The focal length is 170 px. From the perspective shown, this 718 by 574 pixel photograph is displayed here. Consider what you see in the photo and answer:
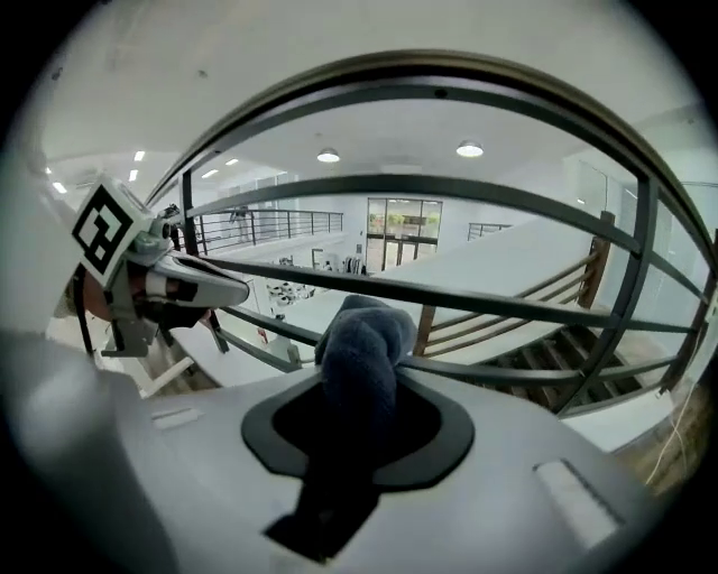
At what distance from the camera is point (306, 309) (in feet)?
7.705

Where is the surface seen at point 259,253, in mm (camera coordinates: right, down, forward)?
(-2460, -683, 3636)

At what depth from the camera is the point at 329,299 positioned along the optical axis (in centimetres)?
218.8

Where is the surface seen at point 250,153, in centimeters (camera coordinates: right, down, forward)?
(-251.6, -289.7, 282.6)

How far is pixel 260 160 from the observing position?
3175 mm

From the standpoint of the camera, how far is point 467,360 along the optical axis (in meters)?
1.702

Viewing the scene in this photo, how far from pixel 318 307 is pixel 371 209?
6380 millimetres

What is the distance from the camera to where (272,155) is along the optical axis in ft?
10.862

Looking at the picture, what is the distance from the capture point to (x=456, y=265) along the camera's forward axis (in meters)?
1.582

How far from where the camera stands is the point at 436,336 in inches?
70.48

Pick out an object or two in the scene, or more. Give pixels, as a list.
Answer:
- black metal handrail (438, 82)
- bunched dark blue cloth (361, 342)

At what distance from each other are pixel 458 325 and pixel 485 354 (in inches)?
20.18

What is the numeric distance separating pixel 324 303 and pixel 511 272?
2194 millimetres

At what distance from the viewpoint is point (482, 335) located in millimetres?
1601

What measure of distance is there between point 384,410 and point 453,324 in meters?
1.928
